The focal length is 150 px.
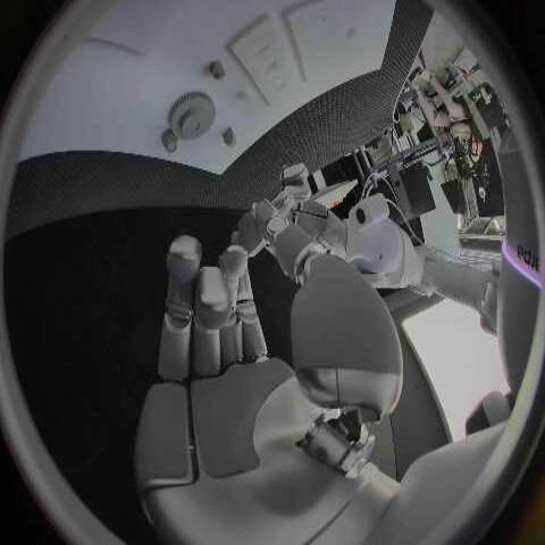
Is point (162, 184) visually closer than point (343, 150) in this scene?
Yes

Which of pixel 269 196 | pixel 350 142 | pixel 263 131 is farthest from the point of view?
pixel 269 196

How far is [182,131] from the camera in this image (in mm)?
142

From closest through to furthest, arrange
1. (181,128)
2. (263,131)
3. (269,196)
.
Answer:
(181,128)
(263,131)
(269,196)

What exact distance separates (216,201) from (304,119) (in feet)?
1.028

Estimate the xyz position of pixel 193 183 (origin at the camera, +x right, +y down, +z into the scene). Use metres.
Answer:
(-0.166, -0.158, 0.296)

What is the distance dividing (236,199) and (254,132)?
0.283m

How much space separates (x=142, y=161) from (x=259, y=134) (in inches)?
8.37

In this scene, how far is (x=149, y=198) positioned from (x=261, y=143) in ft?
0.826

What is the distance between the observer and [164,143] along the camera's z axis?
148 millimetres

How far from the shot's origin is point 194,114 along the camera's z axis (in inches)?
5.26

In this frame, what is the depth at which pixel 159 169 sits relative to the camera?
19.8 cm

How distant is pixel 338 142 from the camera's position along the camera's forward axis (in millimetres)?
406

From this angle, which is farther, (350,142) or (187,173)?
(350,142)

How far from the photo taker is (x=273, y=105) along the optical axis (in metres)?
0.193

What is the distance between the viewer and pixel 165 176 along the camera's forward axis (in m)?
0.221

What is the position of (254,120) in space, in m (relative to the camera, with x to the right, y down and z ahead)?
(-0.023, -0.208, 0.214)

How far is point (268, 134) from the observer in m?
0.267

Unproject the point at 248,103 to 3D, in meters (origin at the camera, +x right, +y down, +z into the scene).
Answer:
(-0.030, -0.200, 0.174)

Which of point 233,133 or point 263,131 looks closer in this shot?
point 233,133

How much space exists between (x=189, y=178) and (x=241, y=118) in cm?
14.9

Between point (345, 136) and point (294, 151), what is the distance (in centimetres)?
18.8

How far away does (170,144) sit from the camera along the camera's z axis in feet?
0.493
